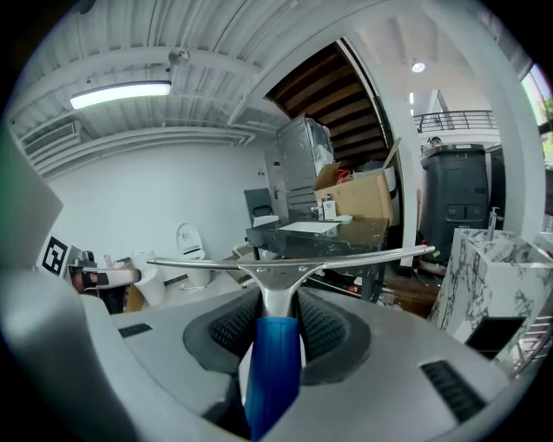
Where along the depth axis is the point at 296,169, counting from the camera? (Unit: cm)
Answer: 155.3 centimeters.
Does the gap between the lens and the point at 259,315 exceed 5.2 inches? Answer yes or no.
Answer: No.
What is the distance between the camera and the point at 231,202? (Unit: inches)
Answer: 109.1 inches.
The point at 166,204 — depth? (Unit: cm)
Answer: 196.2 centimeters.
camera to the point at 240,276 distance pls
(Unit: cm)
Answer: 199.3 centimeters.
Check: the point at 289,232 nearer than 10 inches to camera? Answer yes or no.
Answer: No.
